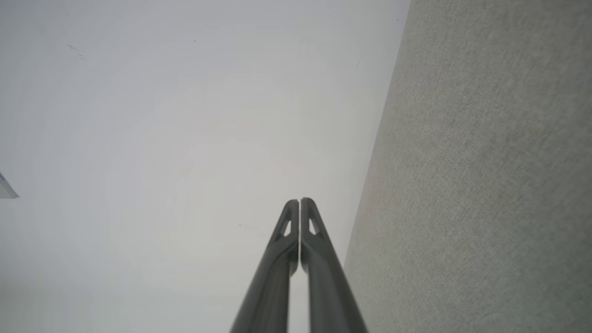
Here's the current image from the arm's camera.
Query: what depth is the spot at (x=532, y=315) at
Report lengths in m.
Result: It's about 0.121 meters away.
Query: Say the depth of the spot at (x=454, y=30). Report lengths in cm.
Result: Its depth is about 19.7 centimeters.
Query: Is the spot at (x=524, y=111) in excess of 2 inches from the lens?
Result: yes
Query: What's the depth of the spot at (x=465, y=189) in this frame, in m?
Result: Approximately 0.175 meters.
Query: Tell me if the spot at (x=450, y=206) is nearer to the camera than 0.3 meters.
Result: yes
